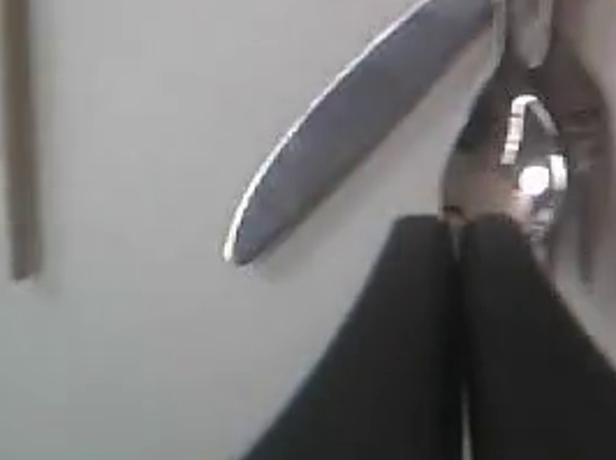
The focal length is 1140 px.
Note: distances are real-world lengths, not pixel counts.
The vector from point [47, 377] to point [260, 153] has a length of 0.087 m.
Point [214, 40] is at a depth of 0.307 m.
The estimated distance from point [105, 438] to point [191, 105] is 0.092 m.
